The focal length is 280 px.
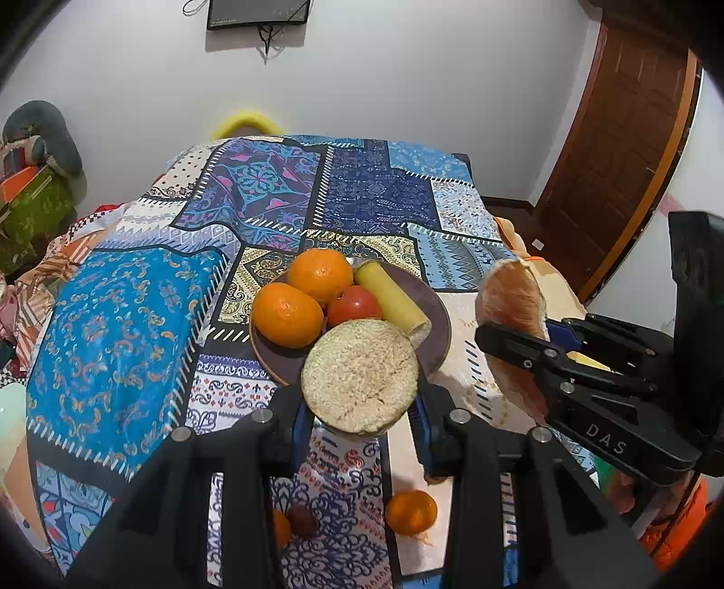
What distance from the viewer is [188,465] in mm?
54

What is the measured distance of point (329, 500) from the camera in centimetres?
16.2

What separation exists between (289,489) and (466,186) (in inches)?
22.38

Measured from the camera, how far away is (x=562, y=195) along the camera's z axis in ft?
5.314

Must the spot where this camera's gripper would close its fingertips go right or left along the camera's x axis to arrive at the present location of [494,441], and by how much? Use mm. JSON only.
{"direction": "right", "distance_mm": 38}

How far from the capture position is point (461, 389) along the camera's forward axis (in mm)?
242

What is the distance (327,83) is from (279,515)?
53.03 inches

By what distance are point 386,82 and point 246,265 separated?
1.205 m

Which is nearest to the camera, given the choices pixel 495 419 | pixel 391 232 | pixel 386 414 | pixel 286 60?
pixel 386 414

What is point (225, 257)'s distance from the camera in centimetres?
28.8

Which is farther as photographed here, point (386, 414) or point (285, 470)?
point (386, 414)

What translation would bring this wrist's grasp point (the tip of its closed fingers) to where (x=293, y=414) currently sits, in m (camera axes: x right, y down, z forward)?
(-0.022, 0.005, -0.048)

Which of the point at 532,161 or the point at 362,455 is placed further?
the point at 532,161

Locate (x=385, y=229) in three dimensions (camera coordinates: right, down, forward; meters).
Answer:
(0.033, -0.094, 0.410)

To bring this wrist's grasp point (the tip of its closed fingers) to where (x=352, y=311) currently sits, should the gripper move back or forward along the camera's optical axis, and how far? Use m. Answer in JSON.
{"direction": "forward", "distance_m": 0.105}

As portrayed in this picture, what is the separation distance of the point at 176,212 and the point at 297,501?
1.241 ft

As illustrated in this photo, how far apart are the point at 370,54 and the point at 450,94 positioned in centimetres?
48.4

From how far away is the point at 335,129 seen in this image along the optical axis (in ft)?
3.782

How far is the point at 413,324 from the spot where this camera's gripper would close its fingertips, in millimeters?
116

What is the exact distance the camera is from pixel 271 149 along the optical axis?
1.508 feet

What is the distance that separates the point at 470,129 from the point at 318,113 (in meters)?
0.873

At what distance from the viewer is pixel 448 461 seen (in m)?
0.064

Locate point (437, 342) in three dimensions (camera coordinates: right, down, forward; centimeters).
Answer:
(7.0, 4.7, 25.2)

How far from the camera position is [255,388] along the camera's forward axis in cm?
21.2

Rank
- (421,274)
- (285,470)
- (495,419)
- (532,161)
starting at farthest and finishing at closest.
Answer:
(532,161) > (421,274) > (495,419) > (285,470)

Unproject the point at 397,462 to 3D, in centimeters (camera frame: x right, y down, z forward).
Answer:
(2.7, 13.4, 18.9)
